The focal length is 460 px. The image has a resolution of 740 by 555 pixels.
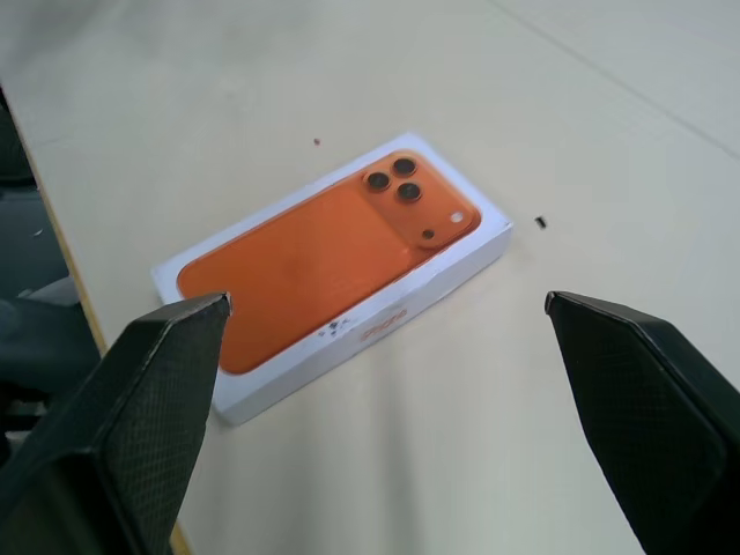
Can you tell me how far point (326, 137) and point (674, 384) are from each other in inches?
11.77

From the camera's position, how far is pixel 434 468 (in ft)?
0.654

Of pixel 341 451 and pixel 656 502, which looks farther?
pixel 341 451

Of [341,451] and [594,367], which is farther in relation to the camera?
[341,451]

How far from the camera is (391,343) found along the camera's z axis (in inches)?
9.34

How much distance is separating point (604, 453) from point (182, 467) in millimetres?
71

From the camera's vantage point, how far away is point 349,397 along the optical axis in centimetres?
22.3

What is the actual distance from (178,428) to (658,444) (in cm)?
7.3

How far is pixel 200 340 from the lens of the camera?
3.32 inches

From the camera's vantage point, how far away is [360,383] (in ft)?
0.743

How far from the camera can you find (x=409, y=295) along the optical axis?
8.66 inches

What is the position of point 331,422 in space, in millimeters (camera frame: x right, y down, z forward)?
(-16, 70, 217)

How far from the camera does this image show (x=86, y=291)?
0.264 metres

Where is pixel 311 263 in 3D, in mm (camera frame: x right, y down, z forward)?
(-26, -7, 227)

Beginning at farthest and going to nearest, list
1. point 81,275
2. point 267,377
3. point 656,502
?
point 81,275, point 267,377, point 656,502

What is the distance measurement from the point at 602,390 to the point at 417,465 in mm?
139

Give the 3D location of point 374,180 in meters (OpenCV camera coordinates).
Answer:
(0.005, -0.053, 0.254)

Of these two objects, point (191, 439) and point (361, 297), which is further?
point (361, 297)

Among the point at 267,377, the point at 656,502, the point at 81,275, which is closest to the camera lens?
the point at 656,502

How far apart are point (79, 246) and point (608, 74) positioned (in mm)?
400

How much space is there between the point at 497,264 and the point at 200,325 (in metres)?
0.206

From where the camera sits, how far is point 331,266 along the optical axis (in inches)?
8.87

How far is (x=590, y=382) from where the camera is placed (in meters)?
0.083
